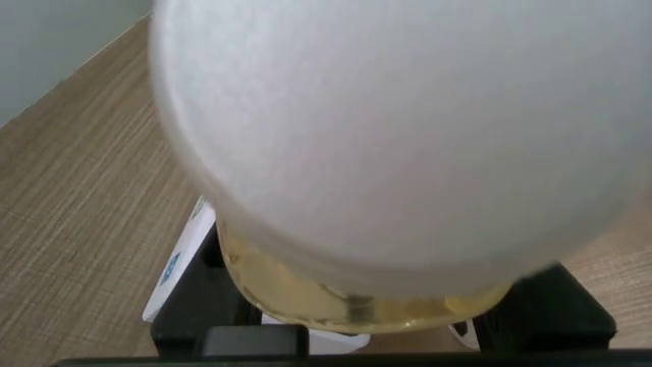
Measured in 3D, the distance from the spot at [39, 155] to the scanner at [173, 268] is 11.1 centimetres.
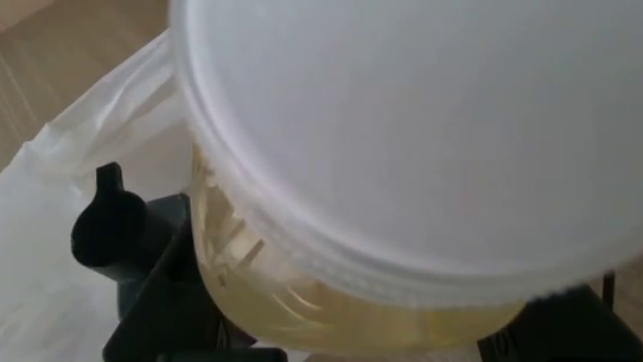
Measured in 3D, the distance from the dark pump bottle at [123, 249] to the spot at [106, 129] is 16.4 centimetres.
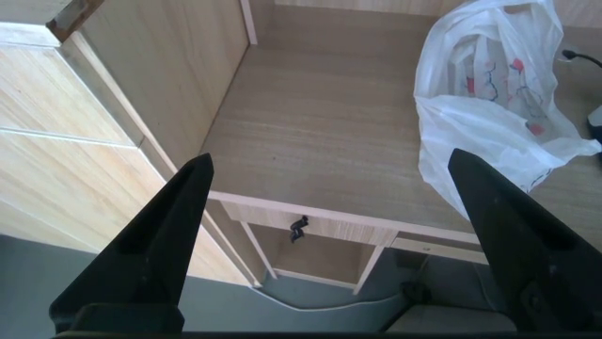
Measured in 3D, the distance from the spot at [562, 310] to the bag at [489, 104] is 38.8 centimetres.
